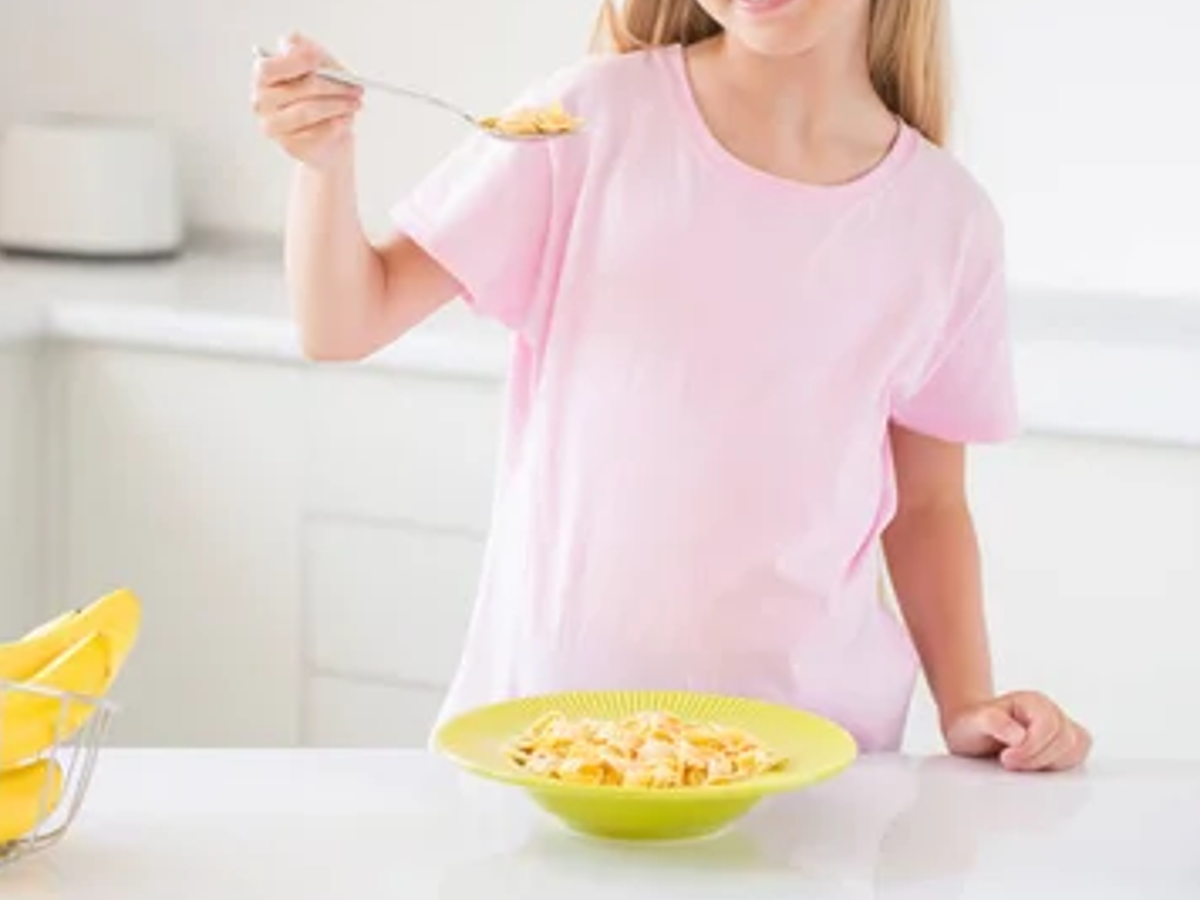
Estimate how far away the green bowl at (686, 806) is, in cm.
241.3
